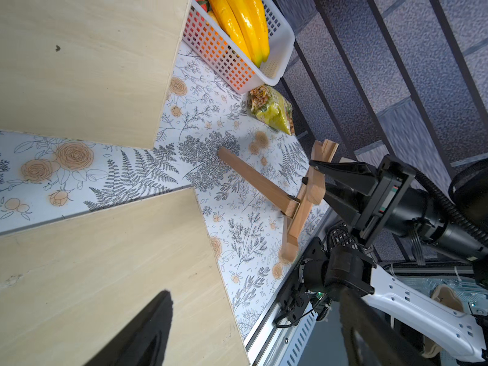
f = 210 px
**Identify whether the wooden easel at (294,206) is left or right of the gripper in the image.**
Right.

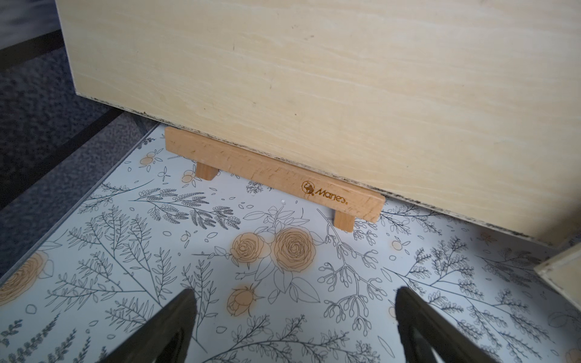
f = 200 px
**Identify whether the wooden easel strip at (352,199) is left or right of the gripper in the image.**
Right.

